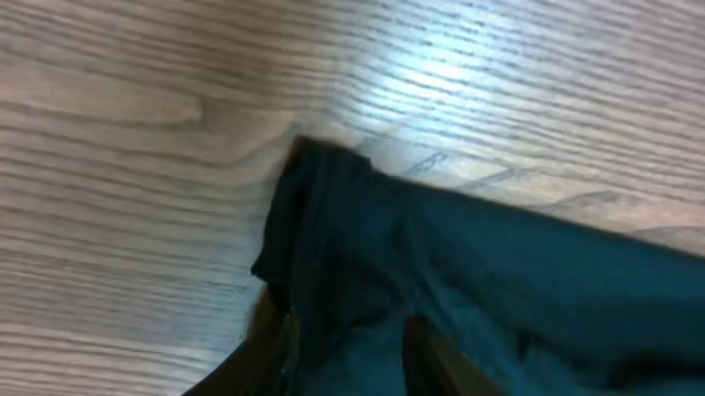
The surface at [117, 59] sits 13.3 centimetres from the camera.
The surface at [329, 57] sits 13.7 centimetres from the camera.
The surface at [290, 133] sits 14.6 centimetres from the camera.
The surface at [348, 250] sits 16.5 centimetres from the camera.
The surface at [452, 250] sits 16.7 centimetres from the camera.
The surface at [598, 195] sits 16.3 centimetres from the camera.
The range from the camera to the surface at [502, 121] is 14.9 centimetres.
